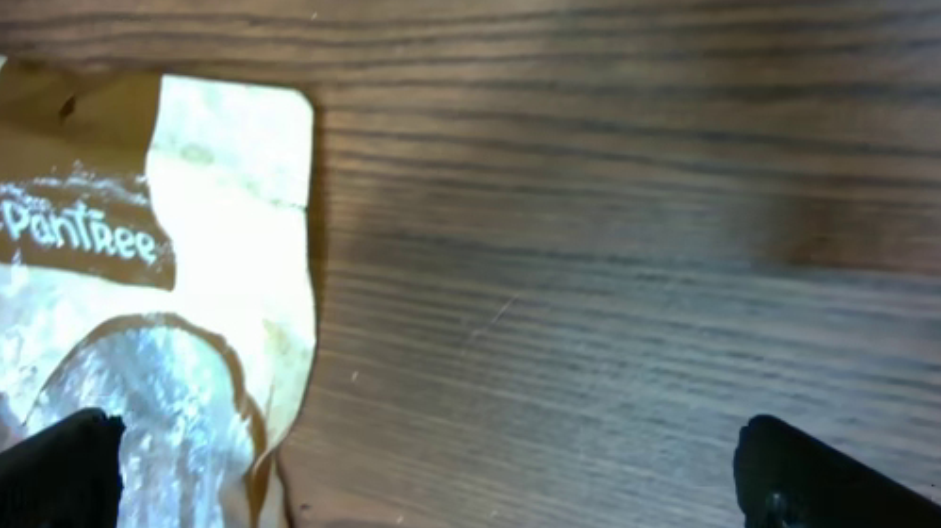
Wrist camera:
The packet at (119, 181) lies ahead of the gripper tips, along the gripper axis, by 82 millimeters.
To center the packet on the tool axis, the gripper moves 88 millimeters to the left and 12 millimeters up.
